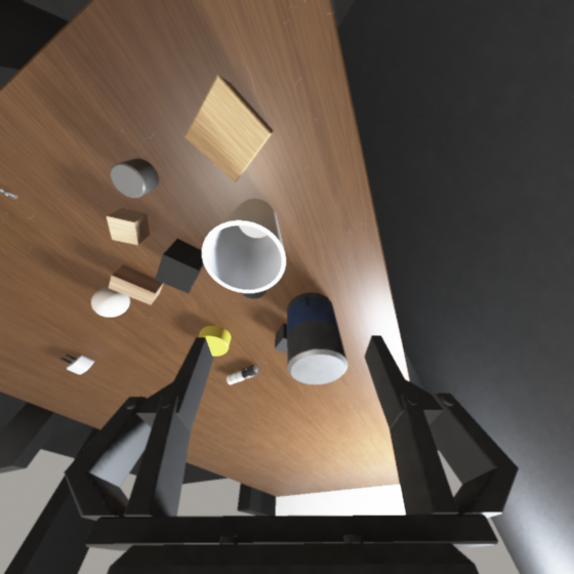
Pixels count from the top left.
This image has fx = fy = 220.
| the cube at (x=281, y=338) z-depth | 35.2 centimeters |
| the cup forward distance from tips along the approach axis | 14.5 centimeters |
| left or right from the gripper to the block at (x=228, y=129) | left |
